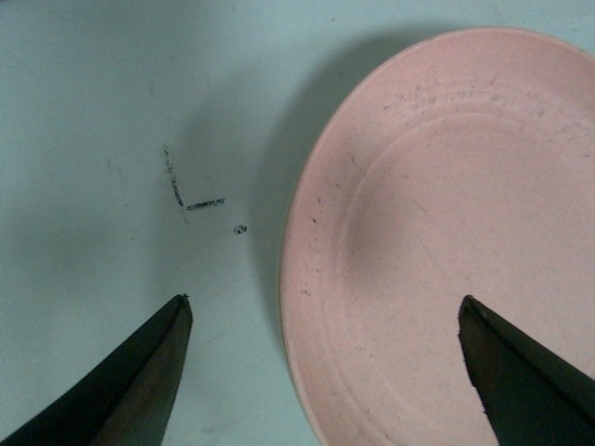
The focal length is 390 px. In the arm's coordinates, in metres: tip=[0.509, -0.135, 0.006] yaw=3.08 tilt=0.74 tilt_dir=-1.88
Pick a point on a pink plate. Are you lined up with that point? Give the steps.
Pink plate: at (445, 188)
Where the gripper would land, going straight down: (275, 296)
Offset right in the image ≈ 0.084 m
Offset up in the image ≈ 0.051 m
Image right, in the arm's axes = (cos(yaw), sin(yaw)) = (cos(3.08), sin(3.08)) = (-0.998, 0.062)
Image up, in the arm's axes = (-sin(yaw), cos(yaw)) = (-0.062, -0.998)
Move = offset right × image right + offset up × image up = 0.084 × (-0.998, 0.062) + 0.051 × (-0.062, -0.998) = (-0.087, -0.046) m
Target = tip + move = (0.509, -0.135) + (-0.087, -0.046) = (0.422, -0.181) m
Distance to move = √((-0.087)² + (-0.046)²) = 0.098 m
Lined up (within 0.02 m)? 0.098 ≥ 0.02, so no
